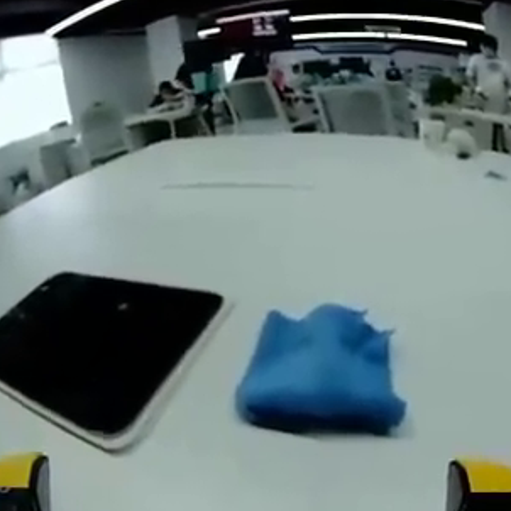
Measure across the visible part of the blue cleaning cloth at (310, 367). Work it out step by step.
True size: about 9.0 cm
Opposite edges: (248, 365), (390, 370)
Apparent size = sqrt((390 - 248)^2 + (370 - 365)^2) = 142 px
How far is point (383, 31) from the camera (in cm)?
407.5
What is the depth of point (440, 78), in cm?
234.4
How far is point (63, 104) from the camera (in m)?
4.547
